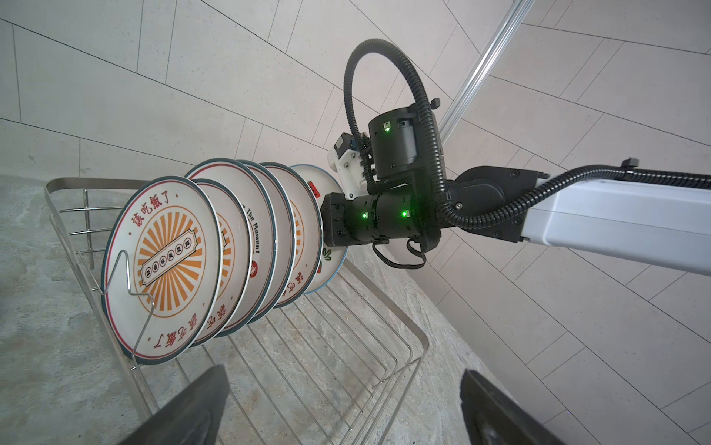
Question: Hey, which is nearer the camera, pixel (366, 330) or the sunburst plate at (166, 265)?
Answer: the sunburst plate at (166, 265)

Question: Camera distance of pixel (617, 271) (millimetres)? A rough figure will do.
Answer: roughly 510 millimetres

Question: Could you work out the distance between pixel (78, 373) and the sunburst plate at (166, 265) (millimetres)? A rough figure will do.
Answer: roughly 122 millimetres

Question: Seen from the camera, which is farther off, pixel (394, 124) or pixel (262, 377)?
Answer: pixel (262, 377)

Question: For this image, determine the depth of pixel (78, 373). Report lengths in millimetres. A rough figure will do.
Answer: roughly 245 millimetres

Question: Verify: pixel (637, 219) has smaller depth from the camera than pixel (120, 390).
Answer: yes

